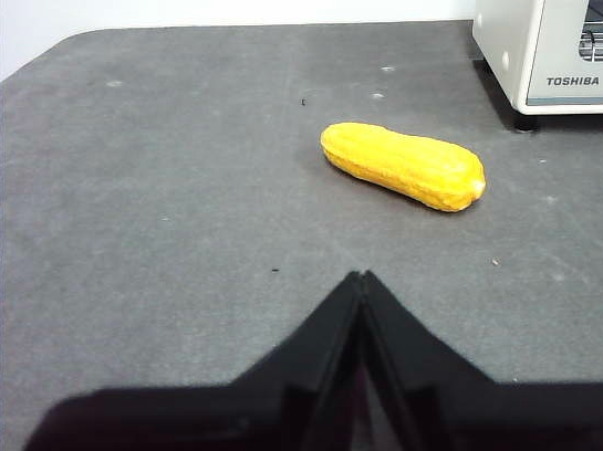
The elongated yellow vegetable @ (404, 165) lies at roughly 34.0 centimeters from the camera.
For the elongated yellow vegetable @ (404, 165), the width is 4.1 centimeters.
